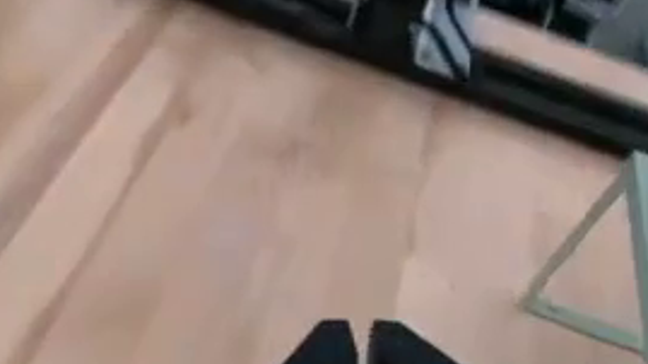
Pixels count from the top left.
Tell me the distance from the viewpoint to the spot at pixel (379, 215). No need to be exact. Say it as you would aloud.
five hundred sixty millimetres
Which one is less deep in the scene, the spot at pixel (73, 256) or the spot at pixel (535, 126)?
the spot at pixel (73, 256)
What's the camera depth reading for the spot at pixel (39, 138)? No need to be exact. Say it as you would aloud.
five hundred seventeen millimetres
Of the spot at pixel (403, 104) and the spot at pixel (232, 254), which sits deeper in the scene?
the spot at pixel (403, 104)
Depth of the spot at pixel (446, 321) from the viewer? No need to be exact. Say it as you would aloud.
five hundred five millimetres
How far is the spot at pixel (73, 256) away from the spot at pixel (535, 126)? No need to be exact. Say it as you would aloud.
four hundred twenty-nine millimetres
